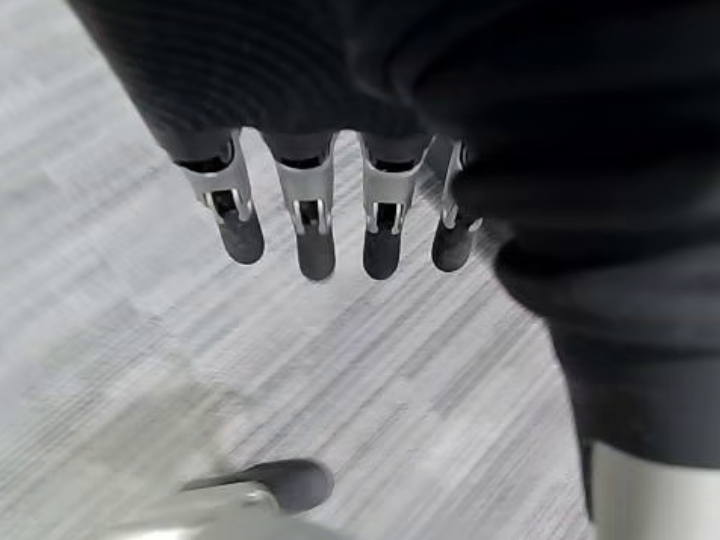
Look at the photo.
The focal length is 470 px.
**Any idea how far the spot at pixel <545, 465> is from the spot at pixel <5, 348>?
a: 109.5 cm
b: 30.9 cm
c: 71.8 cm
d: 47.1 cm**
c

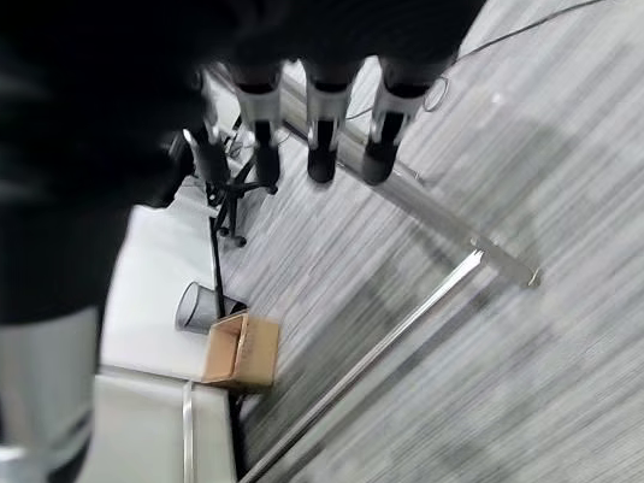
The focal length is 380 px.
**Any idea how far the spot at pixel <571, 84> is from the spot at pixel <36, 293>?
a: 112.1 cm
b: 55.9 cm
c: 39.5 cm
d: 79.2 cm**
a

